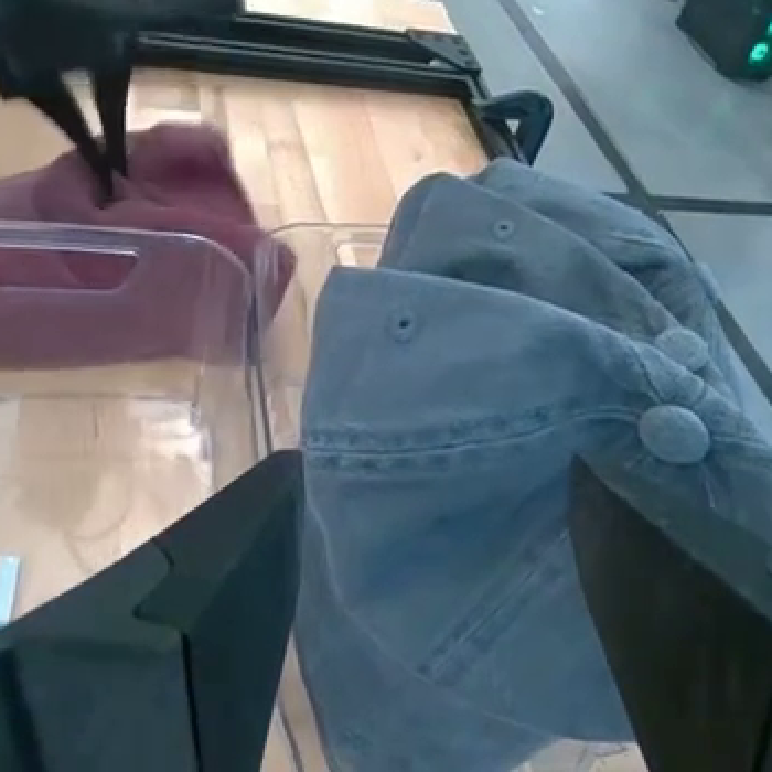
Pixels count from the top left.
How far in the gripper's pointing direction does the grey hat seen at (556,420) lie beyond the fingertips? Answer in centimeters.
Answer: It's 7.3 cm.
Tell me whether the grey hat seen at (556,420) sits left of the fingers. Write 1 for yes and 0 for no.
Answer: 0
